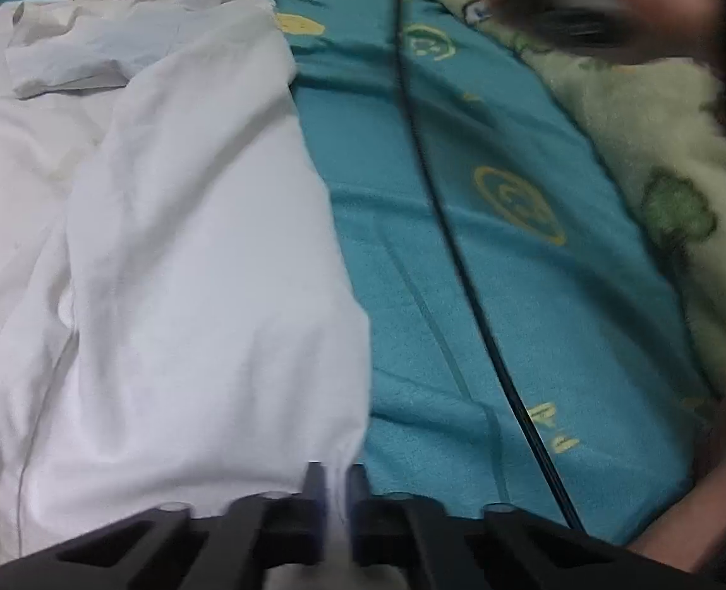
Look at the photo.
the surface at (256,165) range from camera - 9 inches
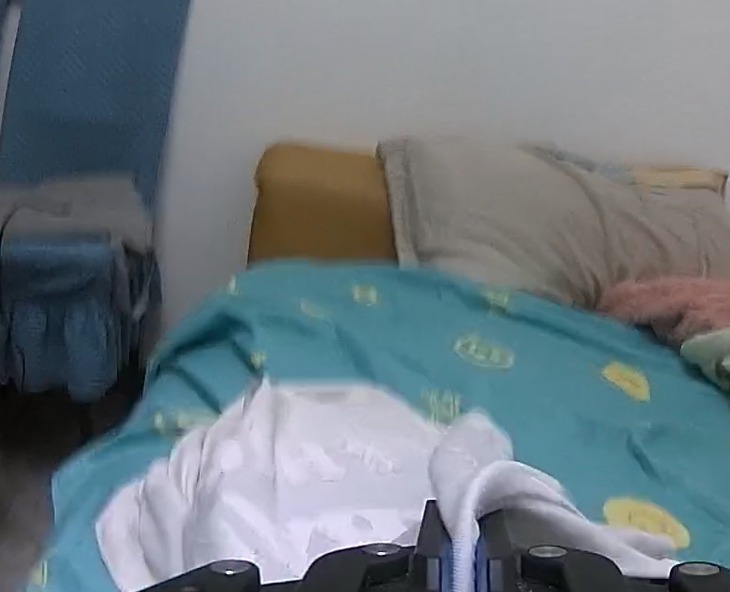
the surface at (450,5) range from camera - 50 inches
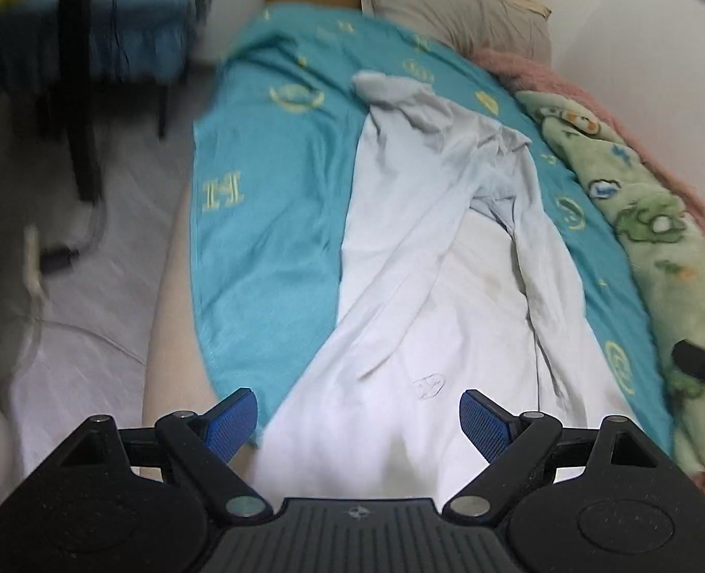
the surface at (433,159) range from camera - 17 inches
